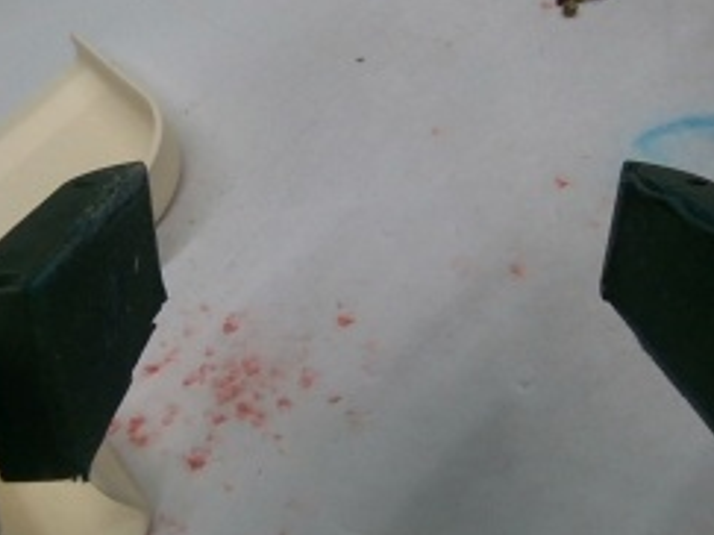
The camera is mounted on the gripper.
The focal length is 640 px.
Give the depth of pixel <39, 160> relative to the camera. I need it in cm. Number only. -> 23.1
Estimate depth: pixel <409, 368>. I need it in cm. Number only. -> 15.8
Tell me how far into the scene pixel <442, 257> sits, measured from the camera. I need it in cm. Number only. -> 17.1
